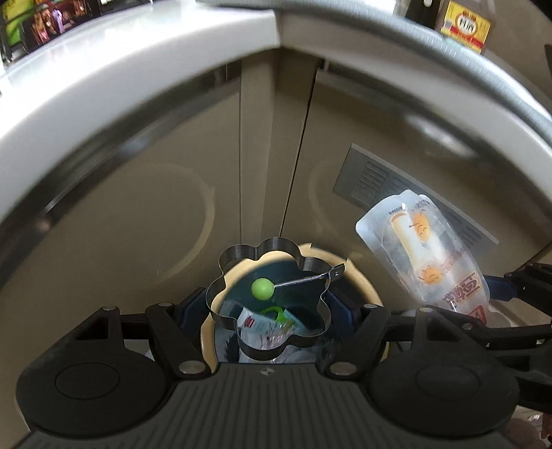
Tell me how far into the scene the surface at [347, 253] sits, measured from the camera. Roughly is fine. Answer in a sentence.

Along the camera's viewing axis, the surface at [347, 253] is 43cm out.

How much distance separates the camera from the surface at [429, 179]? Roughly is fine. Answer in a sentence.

The surface at [429, 179] appears at a camera distance of 24cm.

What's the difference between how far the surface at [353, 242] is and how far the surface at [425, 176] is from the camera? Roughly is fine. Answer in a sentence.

Along the depth axis, the surface at [353, 242] lies beyond the surface at [425, 176] by 15cm.

